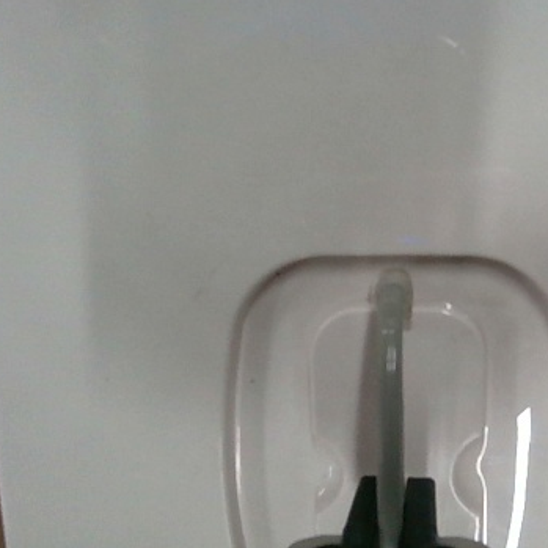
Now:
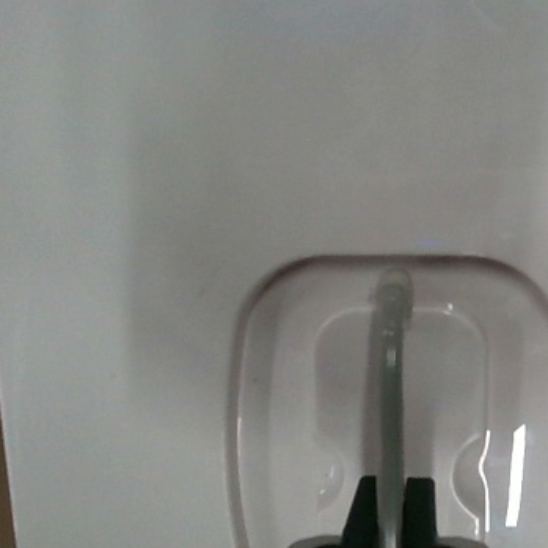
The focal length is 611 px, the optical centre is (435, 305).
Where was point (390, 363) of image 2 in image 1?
moved
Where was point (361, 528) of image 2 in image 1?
on the gripper
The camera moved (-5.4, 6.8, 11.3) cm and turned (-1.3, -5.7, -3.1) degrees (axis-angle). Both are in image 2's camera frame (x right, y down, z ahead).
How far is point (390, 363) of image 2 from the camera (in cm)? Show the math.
Match in image 1: it moved, so can't triangulate
Depth ≈ 17.6 cm
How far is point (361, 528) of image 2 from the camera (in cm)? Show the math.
Match in image 1: it moves with the camera, so can't triangulate
Depth ≈ 13.4 cm
